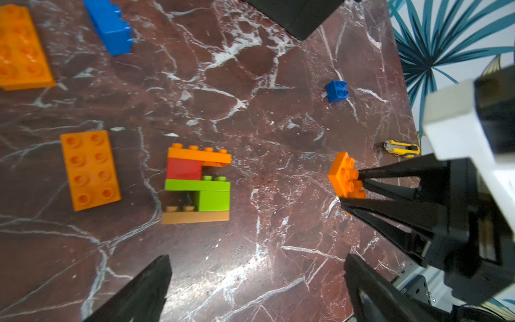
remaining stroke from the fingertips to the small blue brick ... 27.1 centimetres
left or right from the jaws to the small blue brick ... right
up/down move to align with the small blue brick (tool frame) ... up by 4.8 centimetres
